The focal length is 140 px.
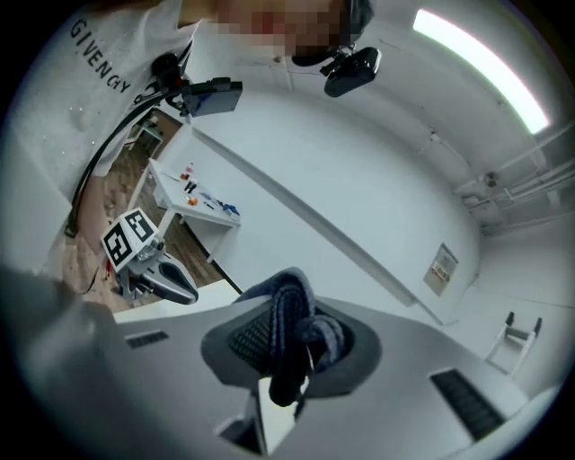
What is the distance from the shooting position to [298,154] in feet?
5.307

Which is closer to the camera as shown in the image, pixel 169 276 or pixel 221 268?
pixel 169 276

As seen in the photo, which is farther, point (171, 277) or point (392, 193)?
point (392, 193)

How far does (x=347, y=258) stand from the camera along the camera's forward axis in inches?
58.67

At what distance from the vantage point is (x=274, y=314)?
0.072m

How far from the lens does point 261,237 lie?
169.4 cm

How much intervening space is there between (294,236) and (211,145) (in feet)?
7.602

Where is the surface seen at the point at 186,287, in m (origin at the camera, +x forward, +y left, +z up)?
(0.201, 0.194, -0.109)

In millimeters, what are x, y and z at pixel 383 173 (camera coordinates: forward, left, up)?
(1412, -1117, 667)

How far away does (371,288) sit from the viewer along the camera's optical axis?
139.0cm

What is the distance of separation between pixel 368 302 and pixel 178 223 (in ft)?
9.900

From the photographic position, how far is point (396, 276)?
123.7 cm

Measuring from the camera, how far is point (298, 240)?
161.2cm

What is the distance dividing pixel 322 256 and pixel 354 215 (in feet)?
1.935

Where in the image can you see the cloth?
[290,331]

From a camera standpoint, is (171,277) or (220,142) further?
(220,142)

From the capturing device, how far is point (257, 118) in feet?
6.021

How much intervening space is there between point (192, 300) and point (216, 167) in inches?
93.90
